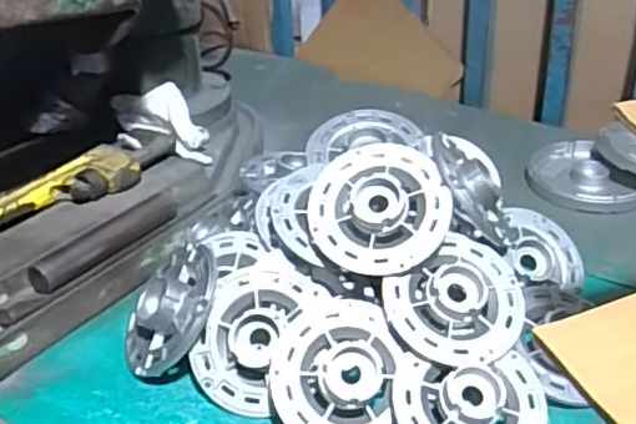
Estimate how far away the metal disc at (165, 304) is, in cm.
58.7
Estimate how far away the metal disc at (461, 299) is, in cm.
56.2
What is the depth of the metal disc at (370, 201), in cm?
57.5
